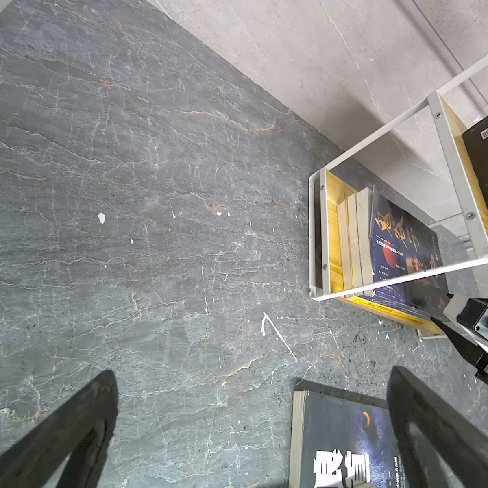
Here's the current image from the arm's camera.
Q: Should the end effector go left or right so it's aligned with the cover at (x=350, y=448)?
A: Right
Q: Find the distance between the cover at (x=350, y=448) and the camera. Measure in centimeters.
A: 31cm
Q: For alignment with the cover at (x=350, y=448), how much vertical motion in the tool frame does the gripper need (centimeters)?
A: 26cm down
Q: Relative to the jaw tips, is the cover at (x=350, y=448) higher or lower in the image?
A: Lower
